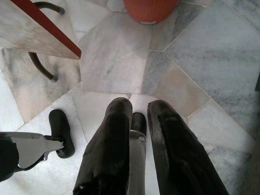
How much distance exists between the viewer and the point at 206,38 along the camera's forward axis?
638 millimetres

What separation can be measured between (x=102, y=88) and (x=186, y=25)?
0.414 m

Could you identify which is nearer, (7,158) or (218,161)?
(7,158)

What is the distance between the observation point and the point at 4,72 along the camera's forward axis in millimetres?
693

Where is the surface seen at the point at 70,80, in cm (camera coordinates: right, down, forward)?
(-24.6, -7.1, 67.3)

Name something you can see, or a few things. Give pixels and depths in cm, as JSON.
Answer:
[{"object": "floor tiles", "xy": [122, 52], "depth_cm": 66.0}]

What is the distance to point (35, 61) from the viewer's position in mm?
543

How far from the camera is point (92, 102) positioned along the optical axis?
667 mm

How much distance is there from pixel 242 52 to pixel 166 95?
1.106 feet

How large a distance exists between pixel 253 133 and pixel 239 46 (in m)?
0.339

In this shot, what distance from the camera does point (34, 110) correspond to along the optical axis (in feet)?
2.252

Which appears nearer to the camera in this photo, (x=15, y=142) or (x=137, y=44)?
(x=15, y=142)

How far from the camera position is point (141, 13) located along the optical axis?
0.556 m

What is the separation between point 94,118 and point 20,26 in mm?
470

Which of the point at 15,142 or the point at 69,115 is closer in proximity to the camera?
the point at 15,142

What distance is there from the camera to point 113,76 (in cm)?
66.2

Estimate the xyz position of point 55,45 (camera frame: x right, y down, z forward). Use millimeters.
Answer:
(-139, -96, 302)

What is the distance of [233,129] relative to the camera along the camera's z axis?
0.629 metres
